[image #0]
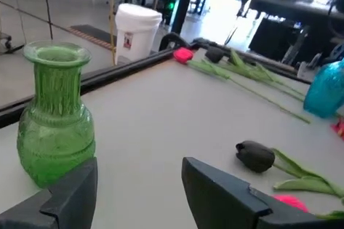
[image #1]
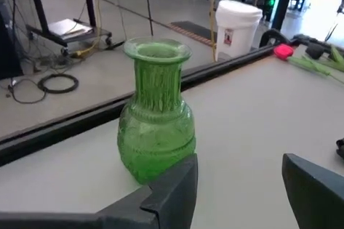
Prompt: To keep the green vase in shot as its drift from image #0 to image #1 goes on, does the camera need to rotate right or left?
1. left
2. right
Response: 2

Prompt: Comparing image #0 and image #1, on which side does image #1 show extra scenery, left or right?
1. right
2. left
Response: 2

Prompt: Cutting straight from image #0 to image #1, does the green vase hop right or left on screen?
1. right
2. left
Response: 1

